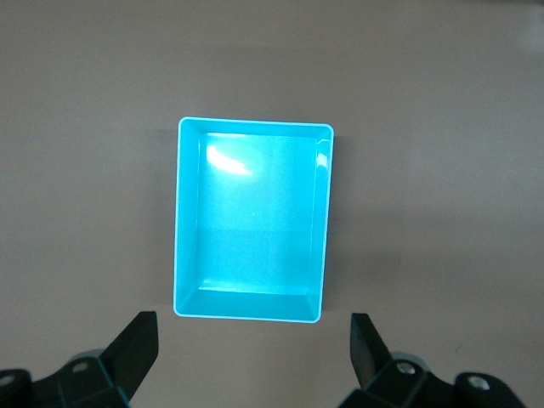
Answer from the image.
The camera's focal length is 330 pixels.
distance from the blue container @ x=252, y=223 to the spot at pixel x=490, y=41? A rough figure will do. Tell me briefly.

Close to 549 mm.

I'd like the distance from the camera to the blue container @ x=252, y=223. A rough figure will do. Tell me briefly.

It's about 625 mm away.

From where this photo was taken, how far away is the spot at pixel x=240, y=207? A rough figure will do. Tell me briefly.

622 mm or so.

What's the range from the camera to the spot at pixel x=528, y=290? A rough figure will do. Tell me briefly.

Close to 638 mm.

